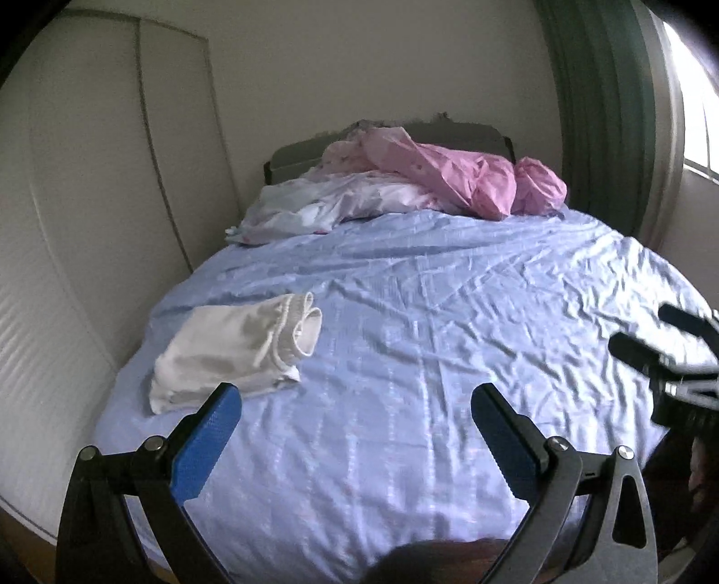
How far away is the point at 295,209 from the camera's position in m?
1.061

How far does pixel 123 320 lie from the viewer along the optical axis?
3.271 ft

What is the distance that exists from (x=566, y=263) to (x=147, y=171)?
1967mm

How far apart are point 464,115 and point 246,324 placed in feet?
7.323

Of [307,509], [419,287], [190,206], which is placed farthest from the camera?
[190,206]

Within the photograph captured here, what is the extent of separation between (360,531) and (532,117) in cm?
272.1

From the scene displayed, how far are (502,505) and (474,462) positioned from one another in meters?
0.072

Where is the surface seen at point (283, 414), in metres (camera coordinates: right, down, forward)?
(-0.113, 0.183, 0.376)

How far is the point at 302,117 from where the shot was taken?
6.187 ft

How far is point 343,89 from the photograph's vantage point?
175.7cm

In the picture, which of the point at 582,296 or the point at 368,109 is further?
the point at 368,109

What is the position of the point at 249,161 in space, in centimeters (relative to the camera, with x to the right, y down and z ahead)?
(-93.8, -113.5, 208.2)

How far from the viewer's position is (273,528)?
0.778ft

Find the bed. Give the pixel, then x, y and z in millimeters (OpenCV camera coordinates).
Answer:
[427, 316], at (129, 45, 512)

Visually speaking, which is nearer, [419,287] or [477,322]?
[477,322]

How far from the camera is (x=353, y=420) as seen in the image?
353mm

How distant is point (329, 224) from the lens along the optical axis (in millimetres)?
964

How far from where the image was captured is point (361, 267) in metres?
0.726
